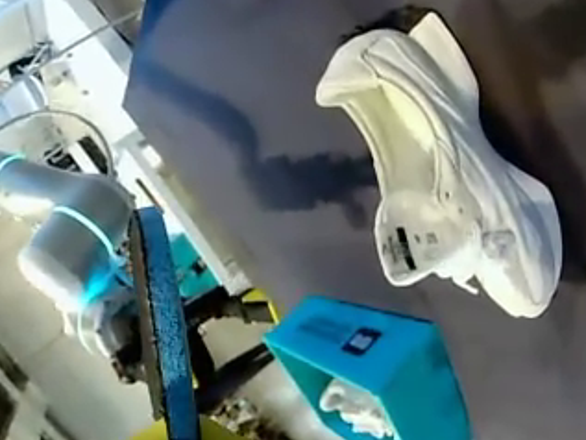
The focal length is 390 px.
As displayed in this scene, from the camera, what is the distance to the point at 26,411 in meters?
5.73

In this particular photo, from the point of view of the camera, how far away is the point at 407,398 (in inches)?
19.84

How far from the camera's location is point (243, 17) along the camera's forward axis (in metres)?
0.44

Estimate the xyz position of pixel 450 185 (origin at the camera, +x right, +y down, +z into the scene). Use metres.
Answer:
(0.109, -0.025, 0.252)

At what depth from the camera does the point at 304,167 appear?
568 mm

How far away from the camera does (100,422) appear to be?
22.332 feet

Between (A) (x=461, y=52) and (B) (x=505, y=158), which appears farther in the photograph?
(B) (x=505, y=158)

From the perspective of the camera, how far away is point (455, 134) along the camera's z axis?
0.26 m

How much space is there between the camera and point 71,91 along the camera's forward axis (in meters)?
3.66

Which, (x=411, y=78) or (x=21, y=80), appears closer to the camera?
(x=411, y=78)

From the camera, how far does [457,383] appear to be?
1.856 ft

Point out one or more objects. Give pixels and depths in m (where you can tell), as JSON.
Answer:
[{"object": "insole", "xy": [163, 341]}, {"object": "white shoe", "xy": [444, 172], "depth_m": 0.252}]

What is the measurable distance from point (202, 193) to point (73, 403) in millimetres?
7903

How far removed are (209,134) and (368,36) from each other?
503mm

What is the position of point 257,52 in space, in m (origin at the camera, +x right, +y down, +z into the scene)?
(-0.034, -0.214, 0.469)

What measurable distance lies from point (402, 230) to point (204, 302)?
0.666 feet

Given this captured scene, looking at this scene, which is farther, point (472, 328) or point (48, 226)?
point (472, 328)

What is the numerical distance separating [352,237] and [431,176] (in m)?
0.28
